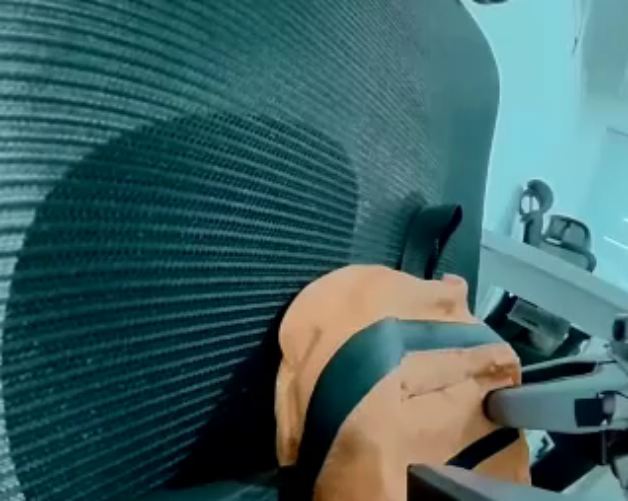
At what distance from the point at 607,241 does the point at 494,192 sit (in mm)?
2209

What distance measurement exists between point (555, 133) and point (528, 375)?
6.727ft

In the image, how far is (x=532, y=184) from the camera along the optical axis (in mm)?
1244

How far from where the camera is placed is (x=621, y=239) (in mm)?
1916

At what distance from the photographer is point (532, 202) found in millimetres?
1264

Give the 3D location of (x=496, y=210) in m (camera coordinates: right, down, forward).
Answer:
(0.722, -0.193, 1.089)

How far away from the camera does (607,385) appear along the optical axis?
120 mm

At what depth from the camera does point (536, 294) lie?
37.7cm

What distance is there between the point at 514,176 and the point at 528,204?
0.927 ft

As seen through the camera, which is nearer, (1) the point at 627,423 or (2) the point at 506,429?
(1) the point at 627,423

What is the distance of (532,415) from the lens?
0.147m

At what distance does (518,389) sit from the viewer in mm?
163

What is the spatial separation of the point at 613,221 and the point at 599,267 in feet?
1.467

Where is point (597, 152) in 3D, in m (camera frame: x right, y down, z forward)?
(2.550, -1.091, 2.103)

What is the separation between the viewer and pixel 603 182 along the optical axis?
2.060 meters
